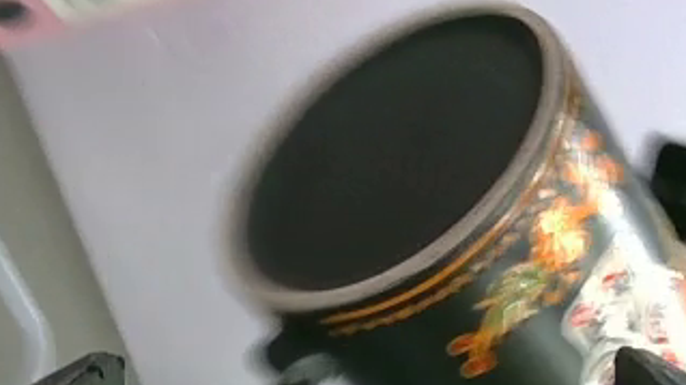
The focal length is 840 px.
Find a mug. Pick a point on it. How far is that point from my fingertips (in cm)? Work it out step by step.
Where the fingertips would meet: at (364, 368), depth: about 14.9 cm
Mug: at (456, 248), depth: about 17.5 cm
Ahead = object depth - fingertip depth = 17.5 - 14.9 = 2.6 cm
Right of the fingertips: about 1.9 cm
Down from the fingertips: about -2.1 cm
Total distance = sqrt(ahead^2 + right^2 + down^2) = sqrt(2.6^2 + 1.9^2 + (-2.1)^2) = 3.8 cm
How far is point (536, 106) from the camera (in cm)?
18.5
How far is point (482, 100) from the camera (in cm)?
19.6
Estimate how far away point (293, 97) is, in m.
0.71
